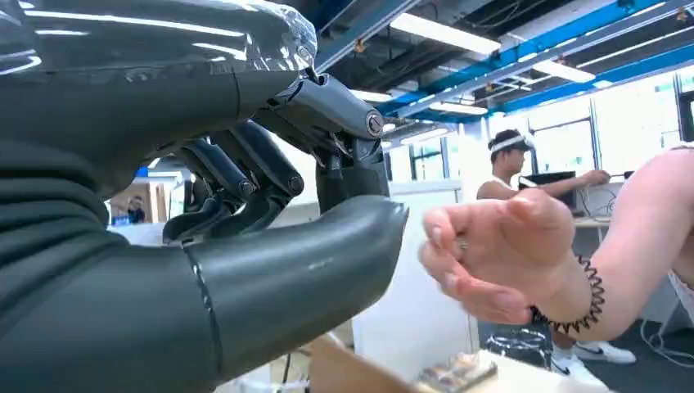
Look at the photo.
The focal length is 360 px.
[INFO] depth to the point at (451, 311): 48.8 cm
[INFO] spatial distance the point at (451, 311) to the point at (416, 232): 13.0 cm
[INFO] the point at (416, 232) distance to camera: 45.1 cm
